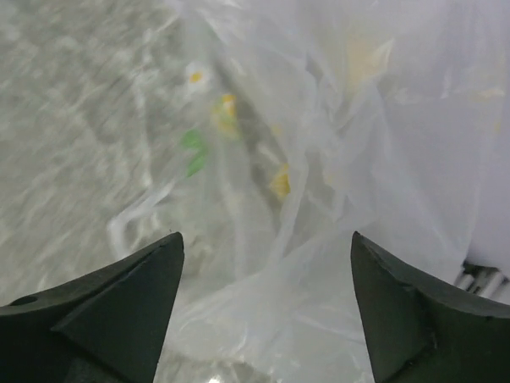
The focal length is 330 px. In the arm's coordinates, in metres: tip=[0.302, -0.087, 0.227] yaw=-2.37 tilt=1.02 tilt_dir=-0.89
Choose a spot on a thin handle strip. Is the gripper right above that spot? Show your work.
Thin handle strip: at (119, 236)
Where the gripper would land: (244, 246)
Offset right in the image ≈ -0.130 m
Offset up in the image ≈ 0.009 m
Image right, in the arm's axes = (cos(yaw), sin(yaw)) = (cos(-2.37), sin(-2.37)) = (-0.717, -0.697)
Image up, in the arm's axes = (-sin(yaw), cos(yaw)) = (0.697, -0.717)
Move = offset right × image right + offset up × image up = -0.130 × (-0.717, -0.697) + 0.009 × (0.697, -0.717) = (0.099, 0.084) m
New position = tip + move = (0.302, -0.087) + (0.099, 0.084) = (0.401, -0.003) m
Distance to move = √(0.099² + 0.084²) = 0.130 m
Lined up (within 0.02 m)? 0.130 ≥ 0.02, so no
